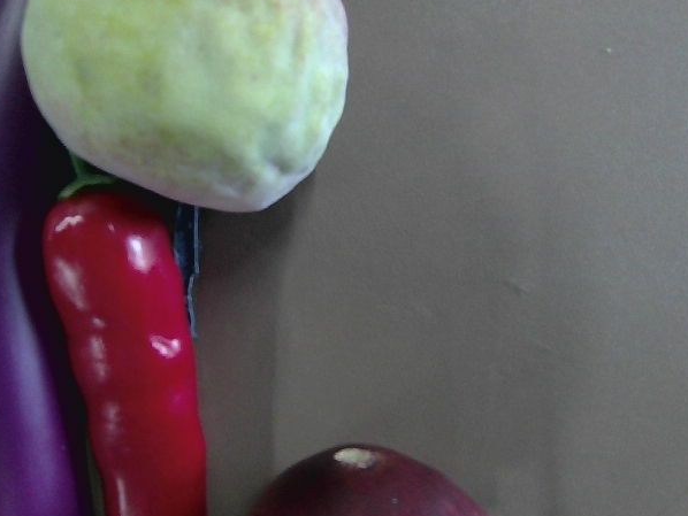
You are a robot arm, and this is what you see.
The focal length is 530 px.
* **lens-to-spot at pixel (x=509, y=439) distance:** 0.175 metres
* **lens-to-spot at pixel (x=83, y=261) distance:** 0.139 metres
* **the spot at pixel (x=214, y=75) depth value:** 0.112 metres
* **camera-nearest of the spot at pixel (x=453, y=456) and the spot at pixel (x=259, y=5):** the spot at pixel (x=259, y=5)
